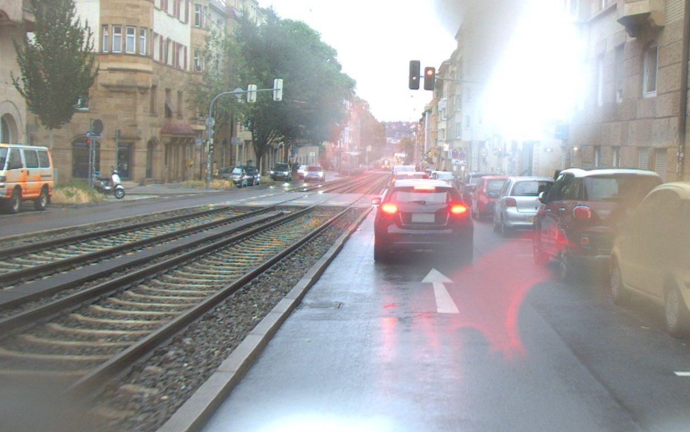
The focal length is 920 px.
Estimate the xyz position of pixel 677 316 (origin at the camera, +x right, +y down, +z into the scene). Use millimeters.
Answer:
(3288, 948, 8914)

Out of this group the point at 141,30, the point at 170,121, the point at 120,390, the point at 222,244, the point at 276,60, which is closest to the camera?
the point at 120,390

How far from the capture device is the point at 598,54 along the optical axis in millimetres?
32950

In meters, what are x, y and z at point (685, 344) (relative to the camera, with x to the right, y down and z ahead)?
(3.23, 1.17, 8.57)

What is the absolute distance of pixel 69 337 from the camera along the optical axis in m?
9.20

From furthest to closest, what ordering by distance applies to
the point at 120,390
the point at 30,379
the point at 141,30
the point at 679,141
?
the point at 141,30 → the point at 679,141 → the point at 30,379 → the point at 120,390

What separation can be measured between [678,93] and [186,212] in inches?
646

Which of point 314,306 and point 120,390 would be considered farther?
point 314,306

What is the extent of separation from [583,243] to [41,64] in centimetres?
2514

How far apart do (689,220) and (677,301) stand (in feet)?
2.69

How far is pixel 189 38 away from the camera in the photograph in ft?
225

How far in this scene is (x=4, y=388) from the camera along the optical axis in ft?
23.5

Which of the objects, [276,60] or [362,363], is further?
[276,60]

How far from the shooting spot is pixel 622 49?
29.8 meters

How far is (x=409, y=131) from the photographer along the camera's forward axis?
1561 centimetres

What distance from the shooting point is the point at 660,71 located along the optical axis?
81.1 ft

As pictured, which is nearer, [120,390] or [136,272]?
[120,390]

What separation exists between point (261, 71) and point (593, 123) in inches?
1856

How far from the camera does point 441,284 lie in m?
13.0

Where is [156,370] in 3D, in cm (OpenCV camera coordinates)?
(-147, 115, 750)

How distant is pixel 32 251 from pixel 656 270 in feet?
38.4

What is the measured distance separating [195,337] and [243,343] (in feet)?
2.82

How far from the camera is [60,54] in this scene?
108 ft
